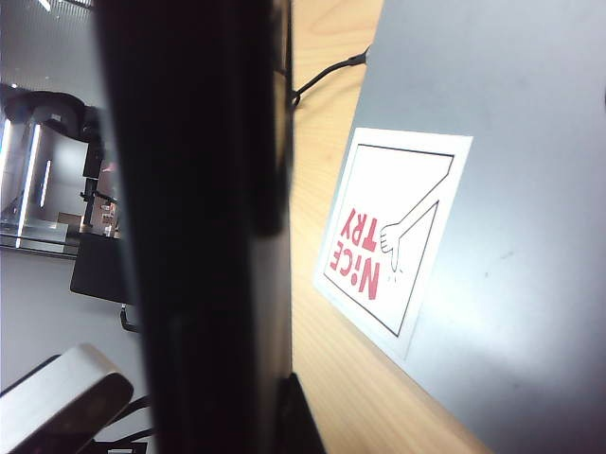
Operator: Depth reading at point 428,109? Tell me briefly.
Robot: The camera is 7.3 inches from point 428,109.
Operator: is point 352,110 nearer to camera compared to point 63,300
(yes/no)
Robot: Yes.
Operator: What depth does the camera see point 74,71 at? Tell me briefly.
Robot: About 159.8 inches.
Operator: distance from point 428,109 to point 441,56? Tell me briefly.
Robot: Roughly 0.9 inches.
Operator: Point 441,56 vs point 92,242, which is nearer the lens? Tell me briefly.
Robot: Point 441,56 is closer to the camera.
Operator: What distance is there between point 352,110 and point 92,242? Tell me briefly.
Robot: Approximately 114.8 inches.
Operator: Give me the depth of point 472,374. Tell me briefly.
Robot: The depth is 5.6 inches.
